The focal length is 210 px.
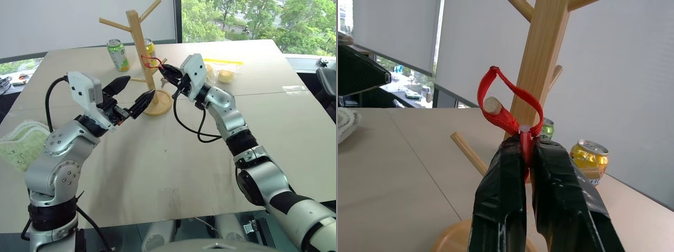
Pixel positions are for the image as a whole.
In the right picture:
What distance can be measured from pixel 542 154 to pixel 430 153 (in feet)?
1.30

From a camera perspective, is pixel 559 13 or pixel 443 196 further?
pixel 443 196

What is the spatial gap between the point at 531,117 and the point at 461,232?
172 millimetres

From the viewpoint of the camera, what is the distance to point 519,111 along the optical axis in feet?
0.50

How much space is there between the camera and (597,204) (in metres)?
0.06

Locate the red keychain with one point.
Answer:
(506, 91)

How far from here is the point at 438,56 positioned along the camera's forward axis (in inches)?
47.92

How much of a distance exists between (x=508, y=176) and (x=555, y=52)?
11.2cm

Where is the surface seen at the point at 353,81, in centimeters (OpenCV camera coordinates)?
(-8.9, -2.6, 12.2)

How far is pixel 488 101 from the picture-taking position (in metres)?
0.10

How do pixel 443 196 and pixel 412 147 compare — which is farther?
pixel 412 147

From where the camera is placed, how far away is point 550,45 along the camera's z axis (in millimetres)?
142

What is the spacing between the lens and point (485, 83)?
10.3 cm

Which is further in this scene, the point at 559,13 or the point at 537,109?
the point at 559,13

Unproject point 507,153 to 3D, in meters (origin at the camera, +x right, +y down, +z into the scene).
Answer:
(0.002, 0.010, 0.074)

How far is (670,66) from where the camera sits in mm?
539

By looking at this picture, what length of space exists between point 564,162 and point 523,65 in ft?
0.33

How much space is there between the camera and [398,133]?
19.11 inches
